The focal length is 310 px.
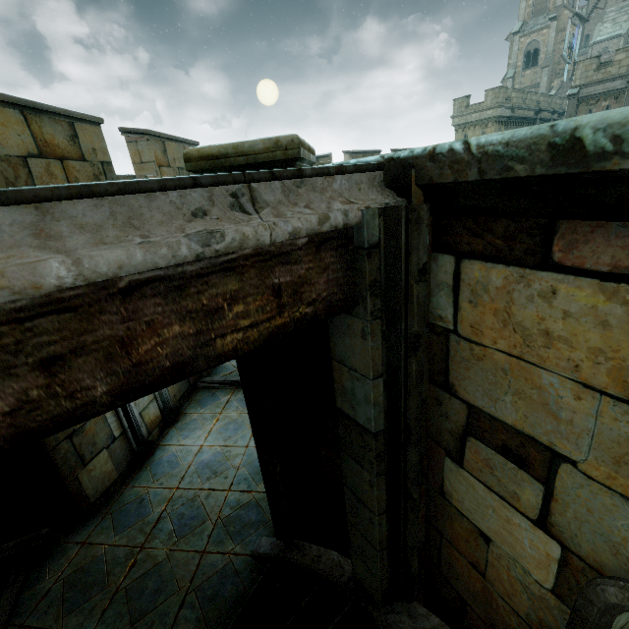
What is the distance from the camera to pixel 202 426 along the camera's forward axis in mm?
6719

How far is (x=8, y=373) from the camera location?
0.83m

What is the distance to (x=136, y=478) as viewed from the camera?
562cm

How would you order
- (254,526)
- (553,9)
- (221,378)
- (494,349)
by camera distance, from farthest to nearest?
(553,9) > (221,378) > (254,526) > (494,349)

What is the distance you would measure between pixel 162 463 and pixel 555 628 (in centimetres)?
601

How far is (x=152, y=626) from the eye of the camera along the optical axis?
3.62m

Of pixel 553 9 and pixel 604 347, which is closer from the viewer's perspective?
pixel 604 347

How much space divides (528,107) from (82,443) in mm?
38771

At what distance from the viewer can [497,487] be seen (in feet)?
5.54

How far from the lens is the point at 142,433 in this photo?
601 cm

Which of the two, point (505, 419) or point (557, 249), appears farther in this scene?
point (505, 419)

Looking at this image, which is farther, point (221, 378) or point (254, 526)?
point (221, 378)

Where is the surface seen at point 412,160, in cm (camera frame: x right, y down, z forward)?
(44, -69, 142)

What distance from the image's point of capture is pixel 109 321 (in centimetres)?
94

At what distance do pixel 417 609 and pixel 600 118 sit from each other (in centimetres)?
319

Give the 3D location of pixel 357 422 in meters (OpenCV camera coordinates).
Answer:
(0.26, 0.67, 1.94)

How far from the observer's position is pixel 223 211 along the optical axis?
1111 millimetres

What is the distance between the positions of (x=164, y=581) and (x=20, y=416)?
462cm

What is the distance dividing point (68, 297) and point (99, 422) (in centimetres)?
540

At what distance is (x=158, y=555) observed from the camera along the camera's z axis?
4344mm

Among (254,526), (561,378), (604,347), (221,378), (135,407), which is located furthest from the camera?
(221,378)

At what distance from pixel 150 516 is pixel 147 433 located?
5.57ft

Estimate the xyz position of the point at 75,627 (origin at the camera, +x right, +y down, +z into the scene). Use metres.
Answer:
(-2.81, 3.67, 3.69)
